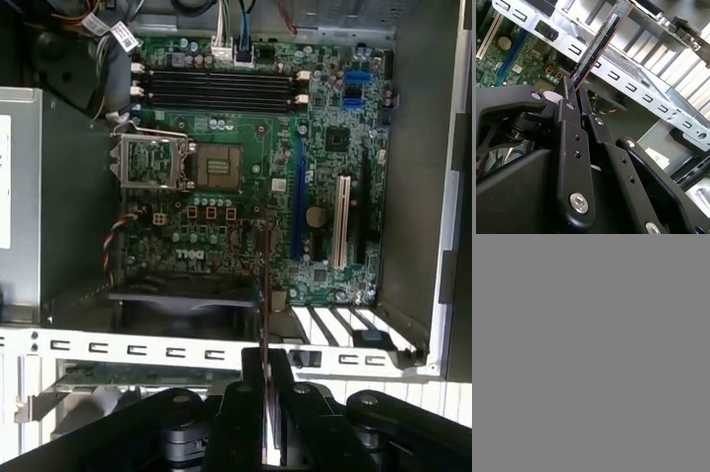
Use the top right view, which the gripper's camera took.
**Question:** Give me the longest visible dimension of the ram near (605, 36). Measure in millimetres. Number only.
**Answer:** 57

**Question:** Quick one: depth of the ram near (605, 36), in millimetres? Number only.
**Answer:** 135

